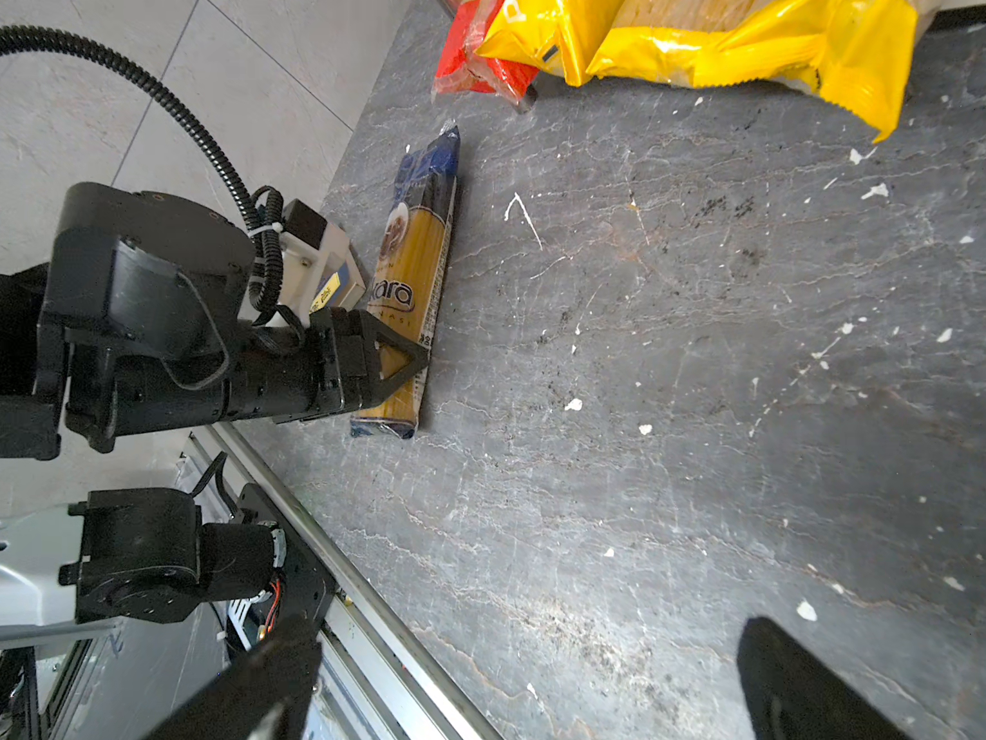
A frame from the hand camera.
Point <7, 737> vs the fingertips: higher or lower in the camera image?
lower
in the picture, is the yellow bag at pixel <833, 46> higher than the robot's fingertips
yes
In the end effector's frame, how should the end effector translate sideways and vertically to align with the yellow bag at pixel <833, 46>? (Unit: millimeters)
right: 119 mm and up: 122 mm
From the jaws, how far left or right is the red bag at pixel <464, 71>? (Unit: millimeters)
left: 42 mm
